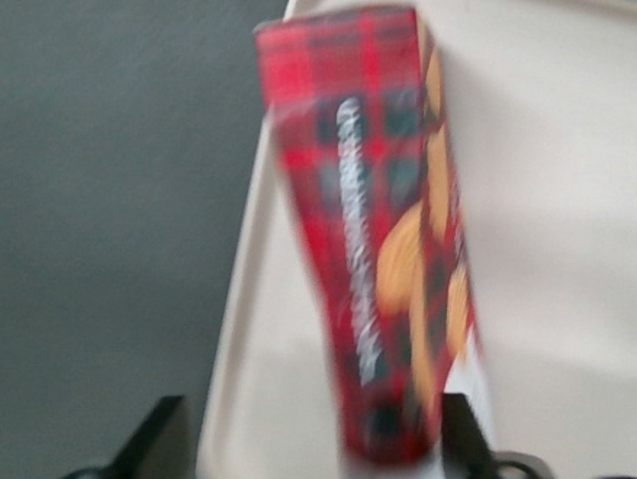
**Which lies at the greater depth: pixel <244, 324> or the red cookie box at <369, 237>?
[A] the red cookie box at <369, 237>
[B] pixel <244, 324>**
[B] pixel <244, 324>

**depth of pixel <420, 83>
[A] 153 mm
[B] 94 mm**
[A] 153 mm

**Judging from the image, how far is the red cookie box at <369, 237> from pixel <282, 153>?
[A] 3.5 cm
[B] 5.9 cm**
[A] 3.5 cm

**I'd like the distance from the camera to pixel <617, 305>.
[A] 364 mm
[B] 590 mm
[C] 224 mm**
[C] 224 mm

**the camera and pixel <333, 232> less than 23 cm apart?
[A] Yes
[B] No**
[A] Yes

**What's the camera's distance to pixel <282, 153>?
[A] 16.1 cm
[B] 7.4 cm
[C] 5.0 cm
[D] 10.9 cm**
[A] 16.1 cm

